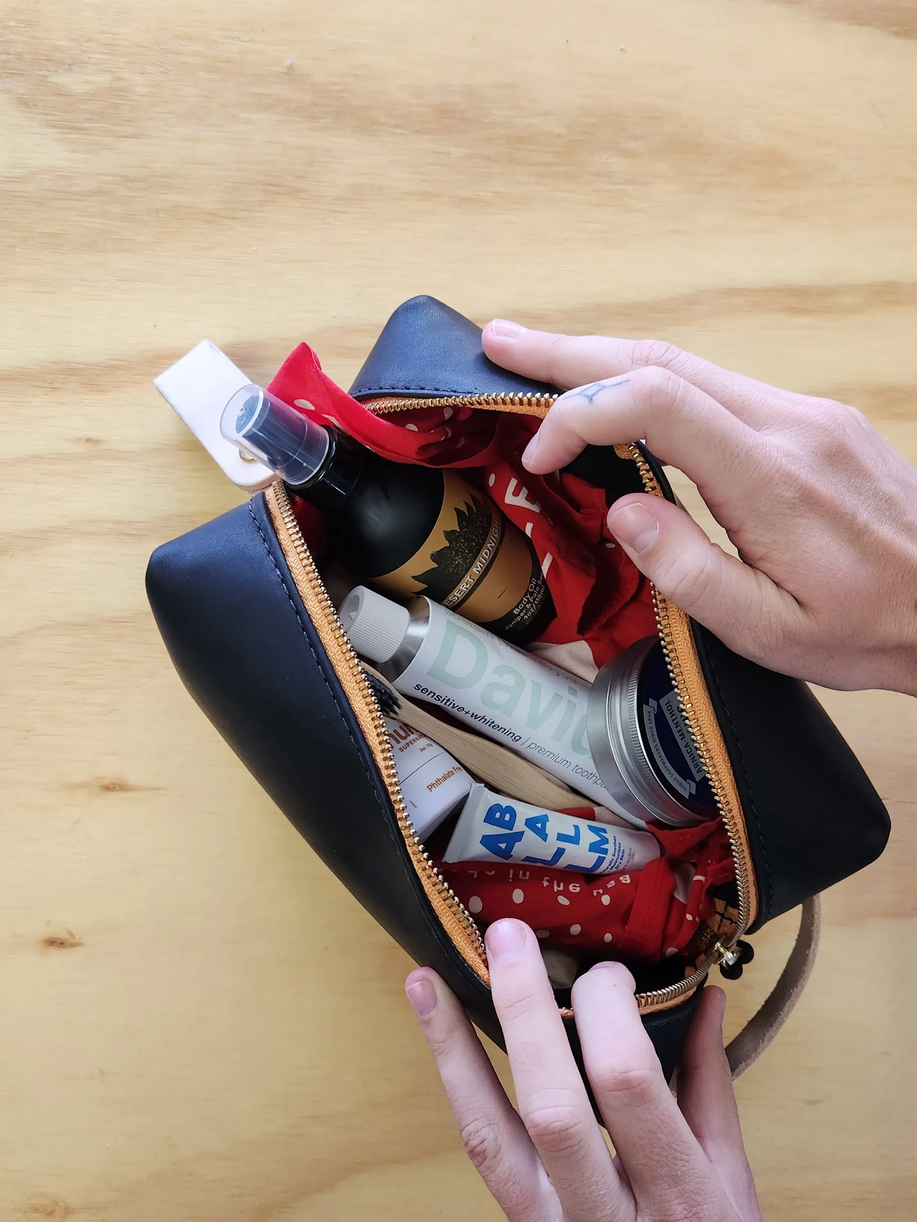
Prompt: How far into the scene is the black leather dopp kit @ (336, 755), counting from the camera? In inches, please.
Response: 14 inches.

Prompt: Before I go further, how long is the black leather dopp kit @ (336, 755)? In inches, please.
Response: 9 inches.

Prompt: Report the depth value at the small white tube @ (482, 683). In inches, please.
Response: 15 inches.

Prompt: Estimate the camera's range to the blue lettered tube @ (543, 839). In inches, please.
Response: 15 inches.

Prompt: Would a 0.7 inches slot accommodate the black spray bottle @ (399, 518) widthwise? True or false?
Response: False.

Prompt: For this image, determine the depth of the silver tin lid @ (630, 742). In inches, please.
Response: 15 inches.

